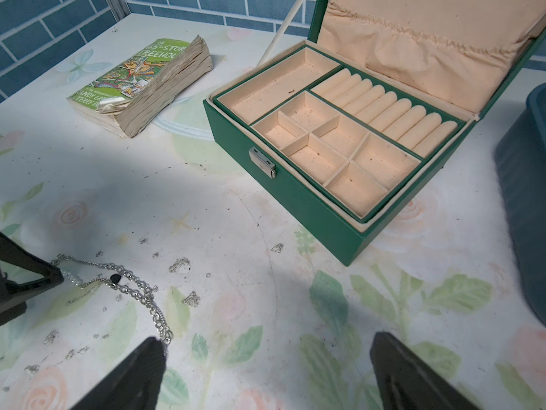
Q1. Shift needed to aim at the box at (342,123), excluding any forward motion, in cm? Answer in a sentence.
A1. Translate 8.5 cm to the right and 5.7 cm up.

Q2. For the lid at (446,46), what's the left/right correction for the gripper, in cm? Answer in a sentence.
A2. My estimate is 18.7 cm to the right.

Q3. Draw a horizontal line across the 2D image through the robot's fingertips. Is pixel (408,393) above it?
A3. No.

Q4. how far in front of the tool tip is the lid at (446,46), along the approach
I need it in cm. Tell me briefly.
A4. 22.1 cm forward.

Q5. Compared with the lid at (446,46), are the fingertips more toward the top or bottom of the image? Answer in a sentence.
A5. The fingertips are closer to the bottom edge than the lid at (446,46).

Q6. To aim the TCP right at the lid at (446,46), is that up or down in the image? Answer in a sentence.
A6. The answer is up.

